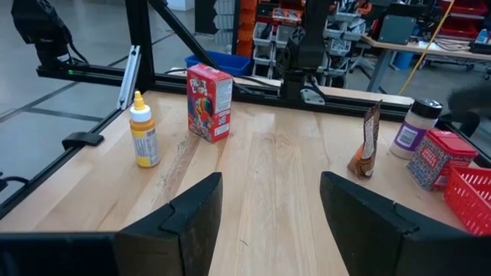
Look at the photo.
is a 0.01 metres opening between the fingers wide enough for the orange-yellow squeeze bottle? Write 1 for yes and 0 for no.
0

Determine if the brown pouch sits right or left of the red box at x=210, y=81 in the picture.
right

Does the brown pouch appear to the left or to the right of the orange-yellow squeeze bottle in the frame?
right

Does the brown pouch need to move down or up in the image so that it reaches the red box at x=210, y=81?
up

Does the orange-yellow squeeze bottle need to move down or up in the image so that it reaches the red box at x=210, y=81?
up

